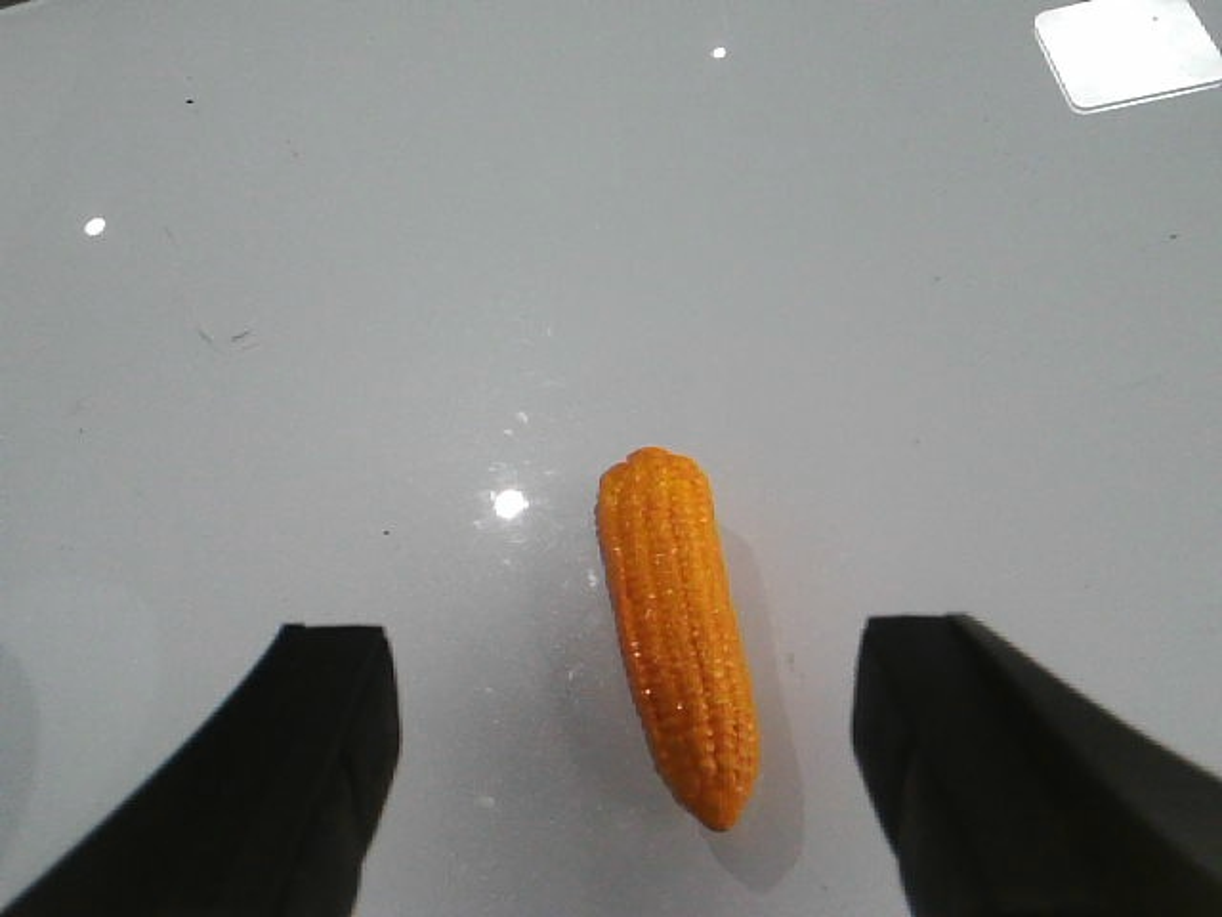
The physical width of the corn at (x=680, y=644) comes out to 4.0 centimeters.
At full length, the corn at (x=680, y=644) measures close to 13.7 centimeters.
